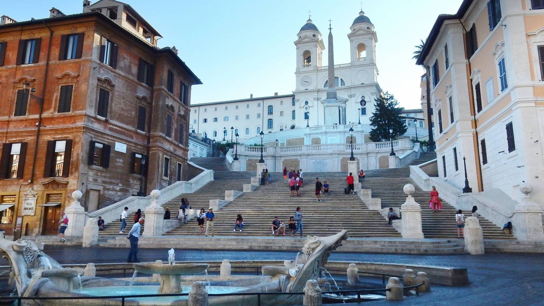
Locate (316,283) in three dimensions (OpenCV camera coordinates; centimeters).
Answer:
(72, 212, 680)

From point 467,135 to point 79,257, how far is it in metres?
22.4

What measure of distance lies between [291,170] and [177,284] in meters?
35.8

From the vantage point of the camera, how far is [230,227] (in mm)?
22404

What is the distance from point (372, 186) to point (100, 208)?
18.3 metres

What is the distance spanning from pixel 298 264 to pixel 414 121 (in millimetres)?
68181

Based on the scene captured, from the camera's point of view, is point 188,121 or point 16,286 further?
point 188,121

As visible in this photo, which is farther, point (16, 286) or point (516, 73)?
point (516, 73)

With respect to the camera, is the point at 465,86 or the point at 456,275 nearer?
the point at 456,275

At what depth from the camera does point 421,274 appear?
323 inches

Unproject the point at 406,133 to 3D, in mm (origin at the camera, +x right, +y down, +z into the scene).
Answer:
(22035, -3174, 68890)

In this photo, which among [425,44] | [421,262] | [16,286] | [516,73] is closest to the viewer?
[16,286]

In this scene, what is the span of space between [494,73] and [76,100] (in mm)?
25316

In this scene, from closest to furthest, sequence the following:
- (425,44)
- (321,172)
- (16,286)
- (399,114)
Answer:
1. (16,286)
2. (425,44)
3. (321,172)
4. (399,114)

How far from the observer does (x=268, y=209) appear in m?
24.6

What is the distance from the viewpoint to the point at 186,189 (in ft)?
101

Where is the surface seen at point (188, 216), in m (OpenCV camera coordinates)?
(-4.91, 3.69, 24.51)

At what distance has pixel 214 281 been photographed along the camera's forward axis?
935cm

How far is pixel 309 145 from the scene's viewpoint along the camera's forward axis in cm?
4625

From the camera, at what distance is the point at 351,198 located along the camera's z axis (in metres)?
25.6

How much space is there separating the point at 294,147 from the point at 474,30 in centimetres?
2433

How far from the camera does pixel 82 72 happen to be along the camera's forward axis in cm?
2762

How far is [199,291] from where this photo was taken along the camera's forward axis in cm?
615
